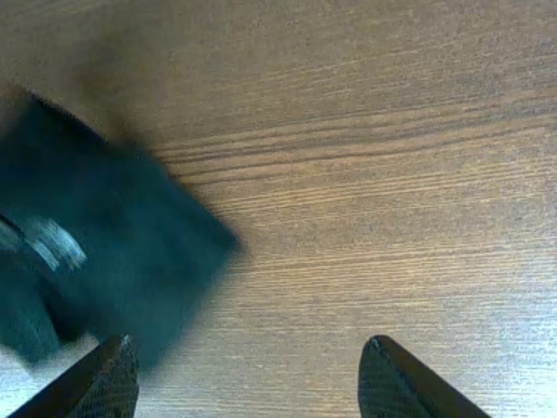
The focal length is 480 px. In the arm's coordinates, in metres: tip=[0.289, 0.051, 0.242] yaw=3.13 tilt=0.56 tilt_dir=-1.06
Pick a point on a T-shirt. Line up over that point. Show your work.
T-shirt: pixel (98, 238)
Spot straight below the gripper: (357, 251)
Offset right in the image ≈ -0.189 m
Offset up in the image ≈ 0.006 m
Image right, in the arm's axes = (cos(yaw), sin(yaw)) = (cos(3.13), sin(3.13)) = (-1.000, 0.012)
Image up, in the arm's axes = (-sin(yaw), cos(yaw)) = (-0.012, -1.000)
Move = offset right × image right + offset up × image up = -0.189 × (-1.000, 0.012) + 0.006 × (-0.012, -1.000) = (0.189, -0.008) m
New position = tip + move = (0.289, 0.051) + (0.189, -0.008) = (0.478, 0.043) m
Length of the move = √(0.189² + (-0.008)²) = 0.189 m
Lined up before the move (within 0.02 m)? 0.189 ≥ 0.02, so no
